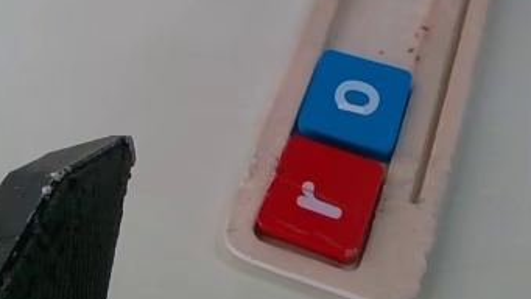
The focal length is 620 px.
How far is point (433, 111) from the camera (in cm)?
19.8
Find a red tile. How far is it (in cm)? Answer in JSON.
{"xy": [316, 211], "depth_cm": 17.7}
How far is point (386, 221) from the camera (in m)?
0.180
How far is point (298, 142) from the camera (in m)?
0.187
